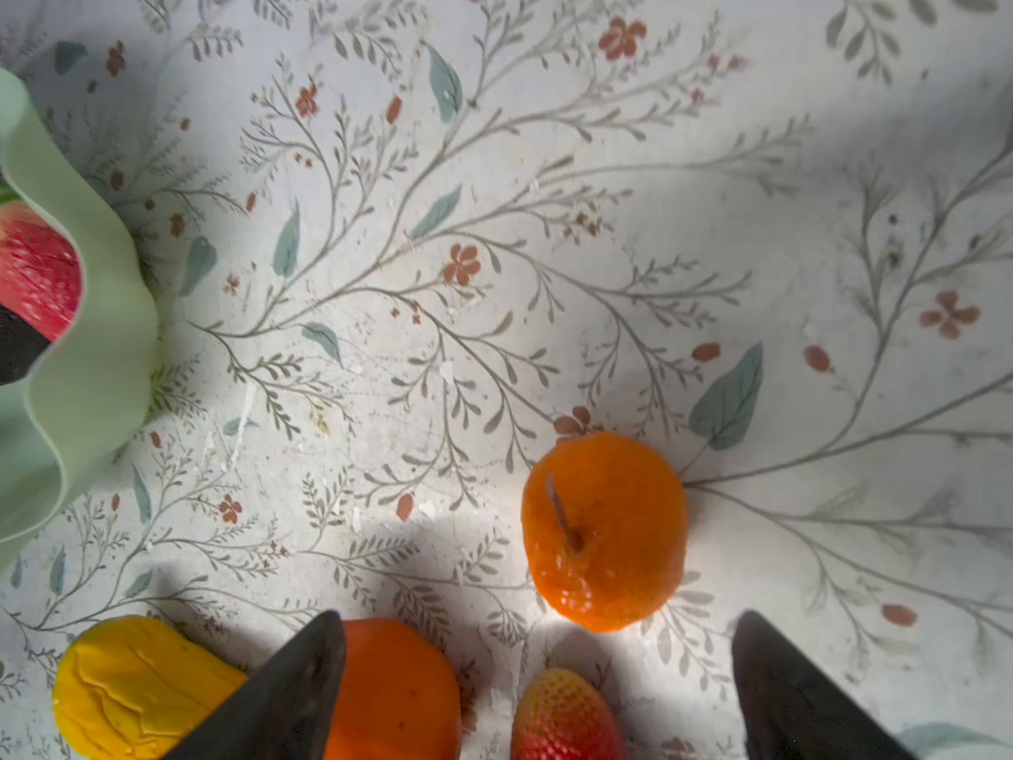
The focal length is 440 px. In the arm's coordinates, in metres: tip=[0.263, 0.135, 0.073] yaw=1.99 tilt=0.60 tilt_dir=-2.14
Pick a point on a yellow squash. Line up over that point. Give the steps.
Yellow squash: pixel (139, 683)
Going straight down, the gripper lands at: (569, 587)
Error right in the image ≈ -0.195 m
Error up in the image ≈ -0.069 m
Image right, in the arm's axes = (cos(yaw), sin(yaw)) = (cos(1.99), sin(1.99)) = (-0.407, 0.913)
Image up, in the arm's axes = (-sin(yaw), cos(yaw)) = (-0.913, -0.407)
Move = error right × image right + error up × image up = -0.195 × (-0.407, 0.913) + (-0.069) × (-0.913, -0.407) = (0.142, -0.150) m
New position = tip + move = (0.263, 0.135) + (0.142, -0.150) = (0.405, -0.015) m
Distance to move = √(0.142² + (-0.150)²) = 0.207 m
Lined up to begin with (within 0.02 m)? 0.207 ≥ 0.02, so no
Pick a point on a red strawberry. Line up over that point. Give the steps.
Red strawberry: pixel (565, 741)
Going straight down, the gripper lands at: (569, 587)
Error right in the image ≈ -0.005 m
Error up in the image ≈ -0.048 m
Image right, in the arm's axes = (cos(yaw), sin(yaw)) = (cos(1.99), sin(1.99)) = (-0.407, 0.913)
Image up, in the arm's axes = (-sin(yaw), cos(yaw)) = (-0.913, -0.407)
Move = error right × image right + error up × image up = -0.005 × (-0.407, 0.913) + (-0.048) × (-0.913, -0.407) = (0.046, 0.015) m
New position = tip + move = (0.263, 0.135) + (0.046, 0.015) = (0.309, 0.150) m
Distance to move = √(0.046² + 0.015²) = 0.048 m
Lined up to begin with (within 0.02 m)? 0.048 ≥ 0.02, so no
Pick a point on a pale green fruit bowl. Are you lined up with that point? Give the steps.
Pale green fruit bowl: pixel (25, 439)
Going straight down, the gripper lands at: (569, 587)
Error right in the image ≈ -0.331 m
Error up in the image ≈ 0.025 m
Image right, in the arm's axes = (cos(yaw), sin(yaw)) = (cos(1.99), sin(1.99)) = (-0.407, 0.913)
Image up, in the arm's axes = (-sin(yaw), cos(yaw)) = (-0.913, -0.407)
Move = error right × image right + error up × image up = -0.331 × (-0.407, 0.913) + 0.025 × (-0.913, -0.407) = (0.112, -0.312) m
New position = tip + move = (0.263, 0.135) + (0.112, -0.312) = (0.375, -0.177) m
Distance to move = √(0.112² + (-0.312)²) = 0.331 m
Lined up (within 0.02 m)? 0.331 ≥ 0.02, so no
